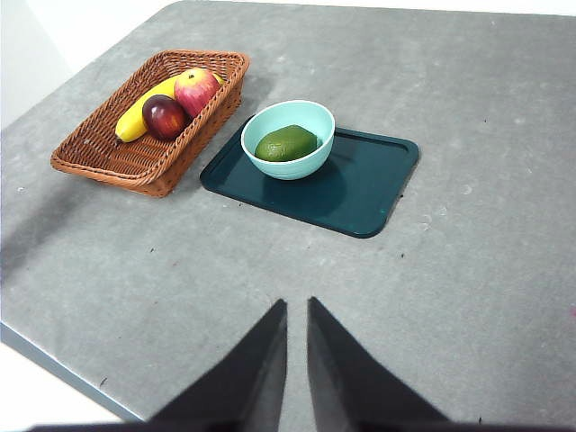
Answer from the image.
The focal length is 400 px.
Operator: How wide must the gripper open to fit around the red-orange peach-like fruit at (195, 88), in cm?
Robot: About 5.4 cm.
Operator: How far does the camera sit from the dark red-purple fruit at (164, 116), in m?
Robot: Approximately 0.568 m.
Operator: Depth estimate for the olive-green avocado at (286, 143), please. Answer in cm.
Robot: Around 50.5 cm.
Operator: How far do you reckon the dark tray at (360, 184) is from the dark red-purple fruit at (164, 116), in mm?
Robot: My estimate is 289 mm.
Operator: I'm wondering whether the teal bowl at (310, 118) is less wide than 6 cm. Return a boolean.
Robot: False
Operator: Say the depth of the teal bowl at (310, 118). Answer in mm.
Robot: 539 mm from the camera.
